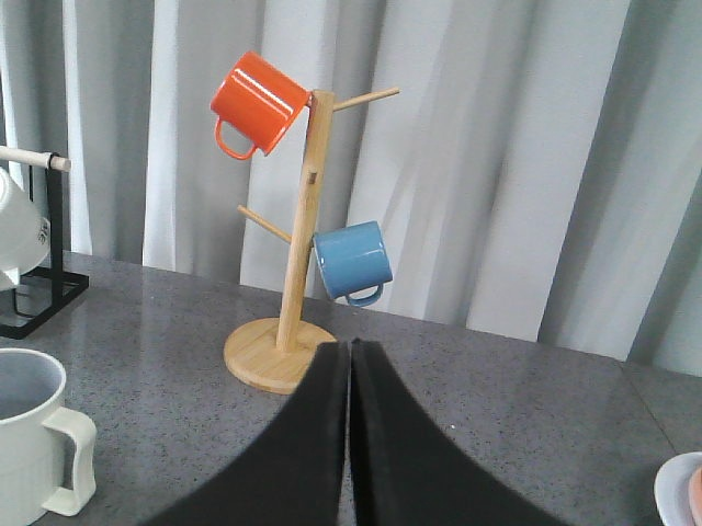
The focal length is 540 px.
The camera's distance to the surface at (461, 63) comes out to 60.6cm.
The camera's distance to the surface at (408, 57) comes out to 60.8cm.
The camera's distance to the surface at (454, 31) comes out to 58.8cm.
The camera's distance to the surface at (122, 419) comes out to 47.4cm.
The camera's distance to the surface at (531, 421) comes out to 56.9cm.
The camera's distance to the surface at (171, 390) comes out to 51.8cm.
Measured from the camera, the surface at (652, 39) is 59.6cm away.
